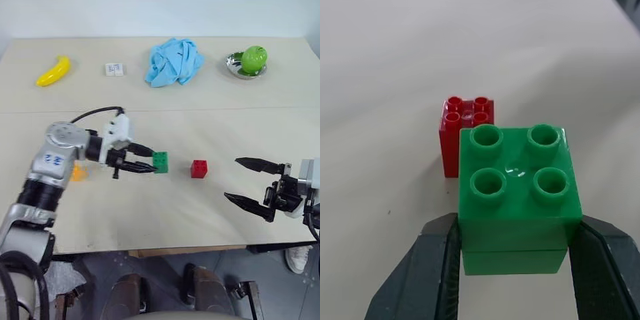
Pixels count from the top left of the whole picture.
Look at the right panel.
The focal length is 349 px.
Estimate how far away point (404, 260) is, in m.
0.071
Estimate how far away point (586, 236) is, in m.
0.086
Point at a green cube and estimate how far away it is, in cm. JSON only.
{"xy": [517, 196], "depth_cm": 9.3}
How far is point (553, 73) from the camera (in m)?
0.293
